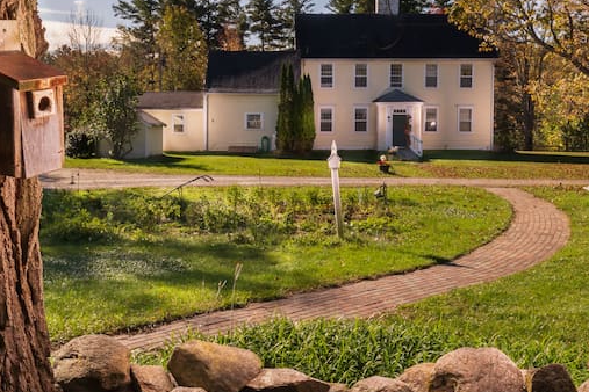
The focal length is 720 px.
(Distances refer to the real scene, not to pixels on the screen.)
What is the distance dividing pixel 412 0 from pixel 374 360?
147 feet

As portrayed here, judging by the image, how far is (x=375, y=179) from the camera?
75.2 feet

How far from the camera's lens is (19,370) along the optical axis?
3.15 meters

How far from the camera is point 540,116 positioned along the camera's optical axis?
4744 centimetres

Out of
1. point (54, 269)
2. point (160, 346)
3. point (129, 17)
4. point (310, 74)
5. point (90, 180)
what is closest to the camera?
point (160, 346)

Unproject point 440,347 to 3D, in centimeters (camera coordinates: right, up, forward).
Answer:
(122, -126, 596)

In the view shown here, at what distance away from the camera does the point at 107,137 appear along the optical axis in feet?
99.2

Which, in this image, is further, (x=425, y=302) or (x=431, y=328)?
(x=425, y=302)

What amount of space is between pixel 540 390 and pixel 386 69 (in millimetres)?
34074

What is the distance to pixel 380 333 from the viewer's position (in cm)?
610

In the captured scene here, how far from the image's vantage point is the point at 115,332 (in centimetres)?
692

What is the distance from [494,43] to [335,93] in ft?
34.9

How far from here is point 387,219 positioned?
14101 mm

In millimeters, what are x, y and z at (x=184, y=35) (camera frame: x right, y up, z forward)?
(-7333, 10731, 48540)

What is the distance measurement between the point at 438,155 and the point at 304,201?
1837 centimetres

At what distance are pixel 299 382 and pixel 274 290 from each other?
4717 millimetres

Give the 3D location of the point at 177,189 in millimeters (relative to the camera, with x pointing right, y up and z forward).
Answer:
(-2836, 157, 17725)

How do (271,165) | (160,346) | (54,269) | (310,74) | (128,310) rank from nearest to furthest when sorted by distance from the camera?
1. (160,346)
2. (128,310)
3. (54,269)
4. (271,165)
5. (310,74)

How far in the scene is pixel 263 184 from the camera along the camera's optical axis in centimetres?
1967

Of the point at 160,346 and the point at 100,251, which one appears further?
the point at 100,251

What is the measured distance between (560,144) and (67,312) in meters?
41.2

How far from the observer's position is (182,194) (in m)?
17.1

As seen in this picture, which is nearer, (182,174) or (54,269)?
(54,269)
